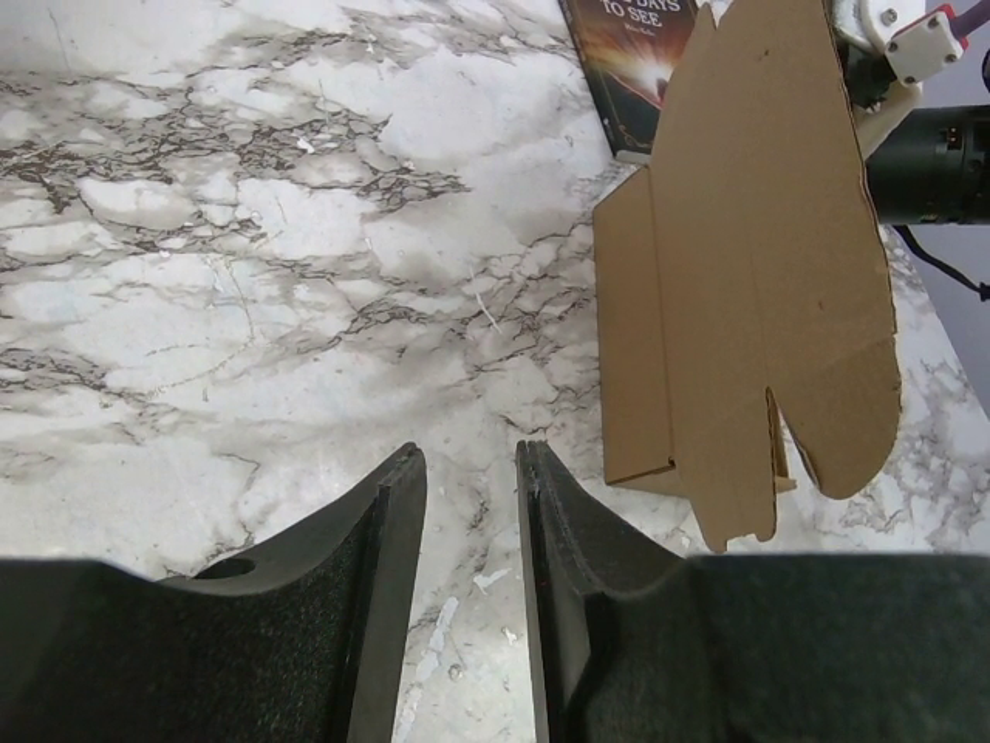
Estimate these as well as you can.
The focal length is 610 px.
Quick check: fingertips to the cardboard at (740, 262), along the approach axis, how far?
10.0 centimetres
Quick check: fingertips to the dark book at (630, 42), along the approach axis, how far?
42.0 centimetres
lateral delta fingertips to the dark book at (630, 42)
right by 11.2 centimetres
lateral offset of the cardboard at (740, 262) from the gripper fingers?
right by 10.0 centimetres
